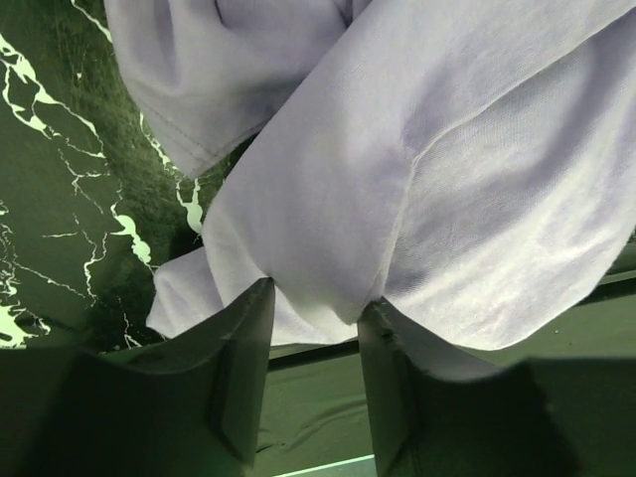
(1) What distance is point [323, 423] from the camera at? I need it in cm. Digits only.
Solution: 29
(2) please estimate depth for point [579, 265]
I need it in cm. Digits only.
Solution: 16
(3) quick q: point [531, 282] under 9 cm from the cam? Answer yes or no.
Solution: No
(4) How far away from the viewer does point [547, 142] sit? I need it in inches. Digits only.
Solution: 5
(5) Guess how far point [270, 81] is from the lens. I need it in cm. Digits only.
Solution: 14
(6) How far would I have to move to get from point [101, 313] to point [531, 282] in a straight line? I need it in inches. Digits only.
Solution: 9
